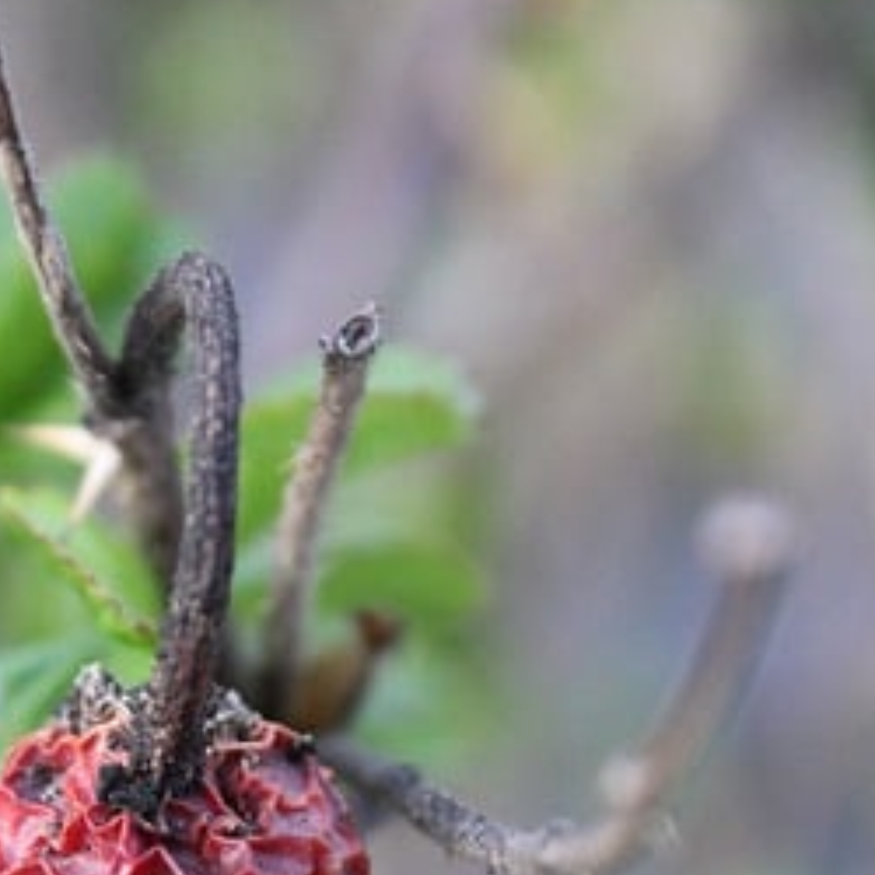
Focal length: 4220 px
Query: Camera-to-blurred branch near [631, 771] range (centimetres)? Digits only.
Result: 15.5
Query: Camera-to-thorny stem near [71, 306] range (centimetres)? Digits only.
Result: 15.8
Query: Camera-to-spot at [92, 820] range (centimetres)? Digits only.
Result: 15.7
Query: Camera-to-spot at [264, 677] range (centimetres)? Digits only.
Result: 17.7
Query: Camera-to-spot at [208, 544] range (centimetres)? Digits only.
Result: 15.2
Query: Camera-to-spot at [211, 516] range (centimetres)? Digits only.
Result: 15.2
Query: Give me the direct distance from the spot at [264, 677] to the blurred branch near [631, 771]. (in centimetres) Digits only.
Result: 2.7
